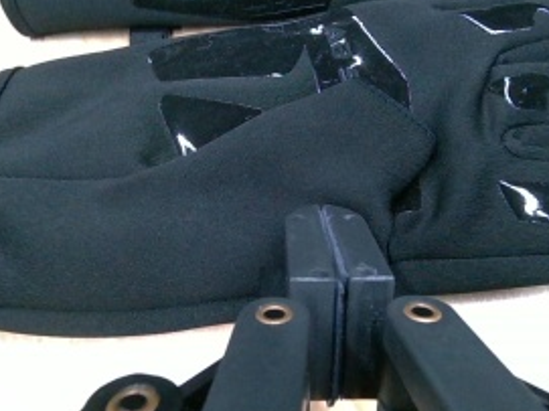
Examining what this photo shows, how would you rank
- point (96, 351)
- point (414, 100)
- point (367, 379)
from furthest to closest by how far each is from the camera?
1. point (414, 100)
2. point (96, 351)
3. point (367, 379)

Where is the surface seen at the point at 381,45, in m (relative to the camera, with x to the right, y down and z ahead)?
(0.033, -0.048, 0.133)

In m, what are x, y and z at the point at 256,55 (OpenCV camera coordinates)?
(-0.005, -0.045, 0.133)

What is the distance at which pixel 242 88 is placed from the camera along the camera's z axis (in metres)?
0.126

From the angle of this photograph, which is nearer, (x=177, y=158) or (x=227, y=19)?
(x=177, y=158)

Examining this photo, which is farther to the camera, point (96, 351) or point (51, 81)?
point (51, 81)

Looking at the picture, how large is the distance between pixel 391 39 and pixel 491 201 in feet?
0.194

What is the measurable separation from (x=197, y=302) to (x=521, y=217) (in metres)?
0.081

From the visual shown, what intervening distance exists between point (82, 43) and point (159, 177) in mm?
90

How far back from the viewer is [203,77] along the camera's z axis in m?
0.130

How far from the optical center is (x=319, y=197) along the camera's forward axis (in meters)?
0.107

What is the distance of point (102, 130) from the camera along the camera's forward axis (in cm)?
11.9

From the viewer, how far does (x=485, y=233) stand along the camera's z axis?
0.107 metres

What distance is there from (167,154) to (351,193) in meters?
0.047

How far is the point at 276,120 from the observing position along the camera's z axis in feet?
0.369

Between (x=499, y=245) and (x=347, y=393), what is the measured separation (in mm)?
58

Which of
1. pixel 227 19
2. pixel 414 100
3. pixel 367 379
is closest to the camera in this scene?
pixel 367 379

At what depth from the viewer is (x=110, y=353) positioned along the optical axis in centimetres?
9.9

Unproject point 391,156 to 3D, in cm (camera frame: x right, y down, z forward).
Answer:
(3.0, -1.2, 11.2)

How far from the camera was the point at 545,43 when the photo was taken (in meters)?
0.136

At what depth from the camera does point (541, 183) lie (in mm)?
111

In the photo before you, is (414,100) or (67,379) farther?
(414,100)

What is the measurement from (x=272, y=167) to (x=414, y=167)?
1.45 inches
